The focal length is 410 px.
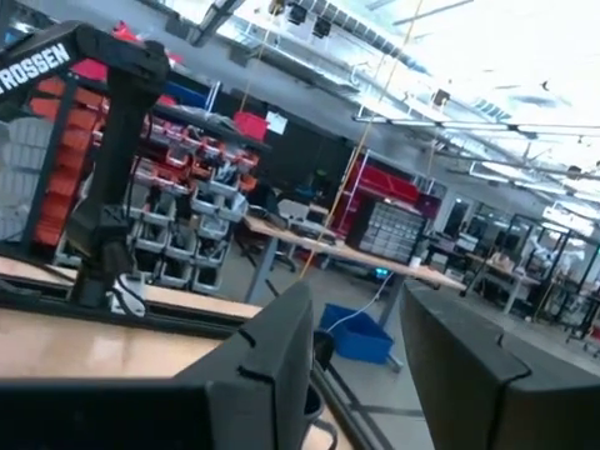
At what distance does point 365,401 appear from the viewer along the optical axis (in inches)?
94.36

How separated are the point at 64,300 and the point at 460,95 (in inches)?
206.95

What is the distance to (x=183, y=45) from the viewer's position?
492.1 cm

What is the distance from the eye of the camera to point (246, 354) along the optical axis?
65 millimetres

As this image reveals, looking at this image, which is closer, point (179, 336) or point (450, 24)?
point (179, 336)

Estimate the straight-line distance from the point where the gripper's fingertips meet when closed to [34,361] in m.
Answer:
0.536

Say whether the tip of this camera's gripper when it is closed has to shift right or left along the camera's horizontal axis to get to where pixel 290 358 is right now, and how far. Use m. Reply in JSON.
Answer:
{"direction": "left", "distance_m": 0.017}

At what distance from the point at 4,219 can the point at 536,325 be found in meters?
5.673

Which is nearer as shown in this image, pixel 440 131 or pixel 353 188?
pixel 353 188

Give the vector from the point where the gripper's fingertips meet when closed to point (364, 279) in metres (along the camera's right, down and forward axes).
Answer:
(0.798, 0.663, 4.916)

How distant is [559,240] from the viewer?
16.680 ft

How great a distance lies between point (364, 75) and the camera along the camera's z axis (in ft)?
16.068

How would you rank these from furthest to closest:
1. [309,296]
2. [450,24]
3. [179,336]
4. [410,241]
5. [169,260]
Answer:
[450,24], [410,241], [169,260], [179,336], [309,296]

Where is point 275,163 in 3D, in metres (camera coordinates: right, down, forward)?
(-0.269, -0.698, 4.570)

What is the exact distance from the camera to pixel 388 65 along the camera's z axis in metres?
4.875

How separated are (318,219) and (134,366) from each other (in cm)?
245.6

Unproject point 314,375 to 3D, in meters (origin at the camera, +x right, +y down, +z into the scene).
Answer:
(0.025, 0.255, 0.677)

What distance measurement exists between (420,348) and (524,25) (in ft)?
14.768

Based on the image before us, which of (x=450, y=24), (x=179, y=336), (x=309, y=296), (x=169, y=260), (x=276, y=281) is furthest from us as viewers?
(x=450, y=24)

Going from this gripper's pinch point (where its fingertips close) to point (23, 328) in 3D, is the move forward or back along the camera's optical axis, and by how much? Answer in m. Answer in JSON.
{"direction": "forward", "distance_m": 0.447}

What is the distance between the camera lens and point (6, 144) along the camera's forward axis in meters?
2.391

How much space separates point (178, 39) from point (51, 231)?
10.916 feet

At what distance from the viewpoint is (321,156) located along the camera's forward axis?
15.234 ft

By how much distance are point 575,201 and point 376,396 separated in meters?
4.305

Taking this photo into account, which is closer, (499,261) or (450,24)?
(450,24)

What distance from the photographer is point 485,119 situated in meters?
5.026

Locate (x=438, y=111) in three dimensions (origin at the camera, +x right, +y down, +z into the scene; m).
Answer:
(1.745, -1.426, 5.002)
